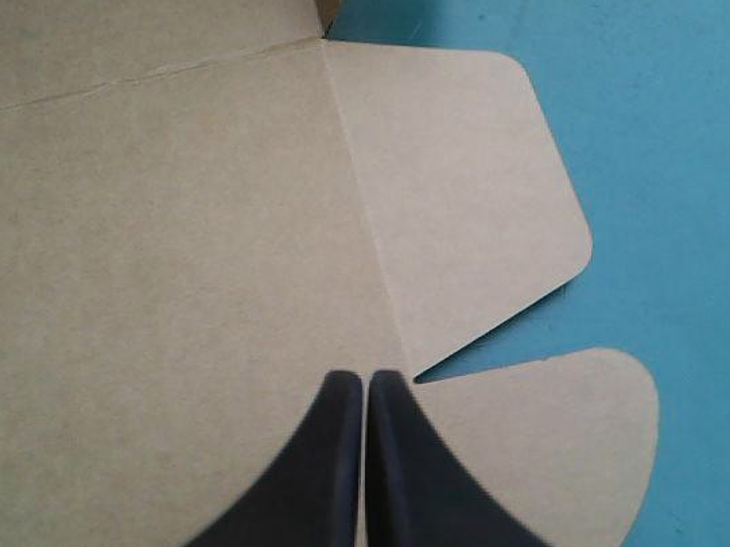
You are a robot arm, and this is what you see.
> Which one's nearer, the spot at (73, 287) or the spot at (659, 63)? Answer in a sentence.
The spot at (73, 287) and the spot at (659, 63) differ in depth, and the closer of them is the spot at (73, 287).
> The spot at (516, 99) — depth, in cm? A rough figure will do. Answer in a sentence.
Looking through the camera, the spot at (516, 99) is about 35 cm away.
> Please tell me the depth of the spot at (271, 187) as seen from the camera. Give it in cm. A rough figure will do. Tell me briefly.
The depth of the spot at (271, 187) is 33 cm.
> Find the distance between the spot at (170, 264) and the camera. Give it in cm. A rough figure will do. Answer in a sentence.
The spot at (170, 264) lies at roughly 31 cm from the camera.
> Find the distance between the spot at (170, 264) and the spot at (330, 328). Give it in cm. A rough figure will do. Answer in a sentence.
The direct distance between the spot at (170, 264) and the spot at (330, 328) works out to 8 cm.
> How far is the spot at (330, 328) from where the picture was taken, in cm? A rough figure will do. Tell me briefly.
The spot at (330, 328) sits 30 cm from the camera.
